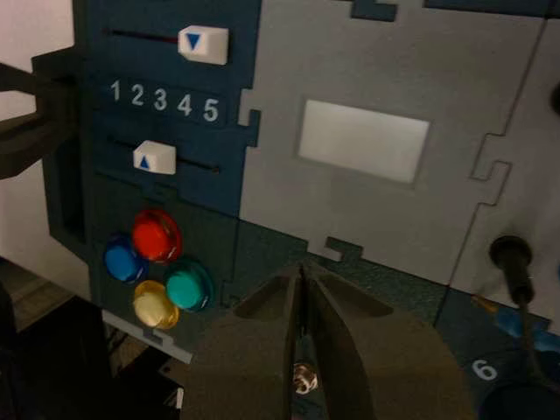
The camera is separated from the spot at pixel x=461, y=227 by 14.4 cm.
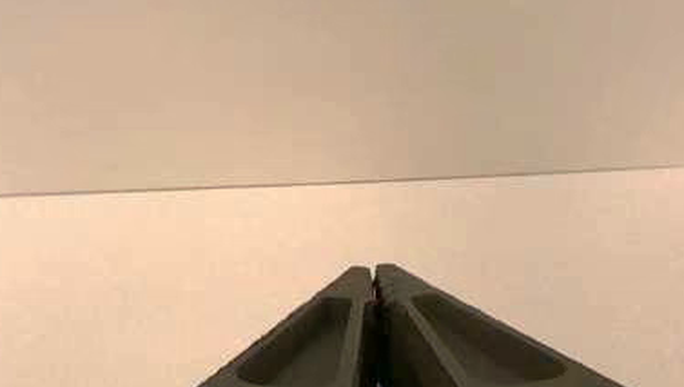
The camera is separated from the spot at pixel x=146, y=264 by 68.2 cm.
